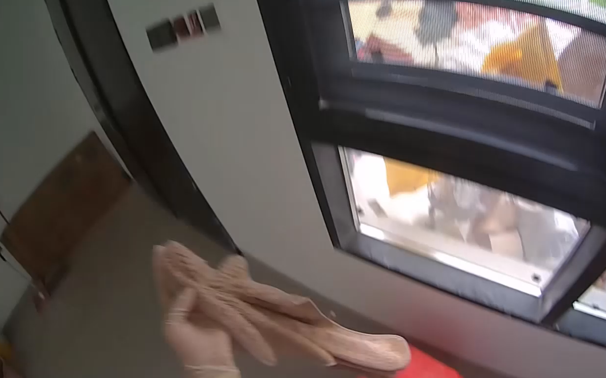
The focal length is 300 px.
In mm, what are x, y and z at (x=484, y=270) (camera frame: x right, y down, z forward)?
(505, 225, 711)

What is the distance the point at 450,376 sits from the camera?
644 millimetres

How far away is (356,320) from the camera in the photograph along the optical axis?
120.8 cm

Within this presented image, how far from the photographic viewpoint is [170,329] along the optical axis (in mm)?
283

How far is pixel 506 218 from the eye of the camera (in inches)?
38.38

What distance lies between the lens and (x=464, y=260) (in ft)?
2.458

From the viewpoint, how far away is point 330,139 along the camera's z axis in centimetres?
63.2

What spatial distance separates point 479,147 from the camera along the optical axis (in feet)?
1.509

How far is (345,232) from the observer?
90.3 centimetres

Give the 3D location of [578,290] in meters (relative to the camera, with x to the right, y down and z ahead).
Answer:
(0.623, 0.227, 0.445)

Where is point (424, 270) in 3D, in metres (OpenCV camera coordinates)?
(0.335, 0.225, 0.767)

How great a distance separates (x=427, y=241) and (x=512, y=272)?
0.282 metres

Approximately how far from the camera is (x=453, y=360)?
3.121 ft

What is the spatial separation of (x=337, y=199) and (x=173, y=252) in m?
0.567
